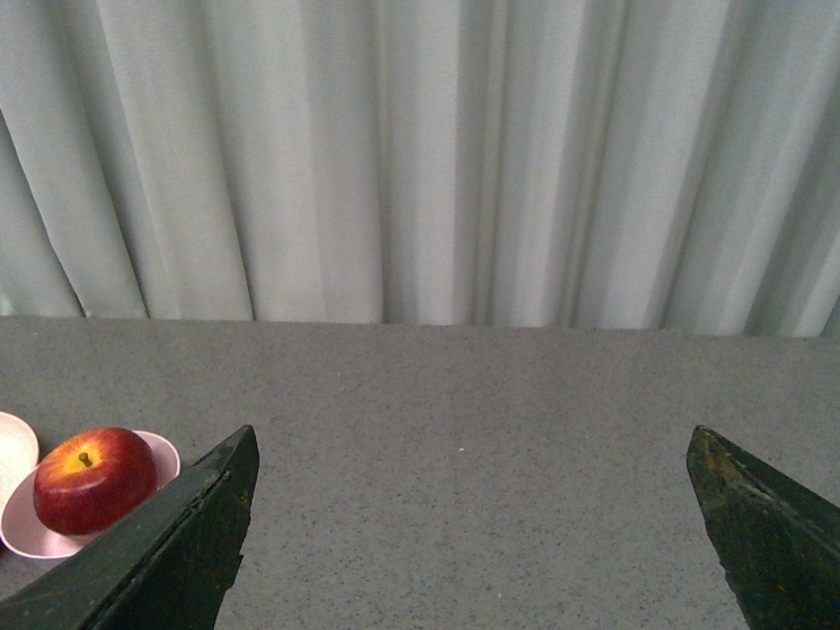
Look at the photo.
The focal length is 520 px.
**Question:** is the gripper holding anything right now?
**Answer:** No, there's nothing between its fingers.

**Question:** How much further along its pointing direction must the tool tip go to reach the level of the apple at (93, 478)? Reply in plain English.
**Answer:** The approach depth from the fingertips to the apple at (93, 478) is about 7.5 inches.

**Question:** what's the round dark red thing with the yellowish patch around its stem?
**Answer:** a red apple

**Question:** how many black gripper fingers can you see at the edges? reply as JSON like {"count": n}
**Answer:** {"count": 2}

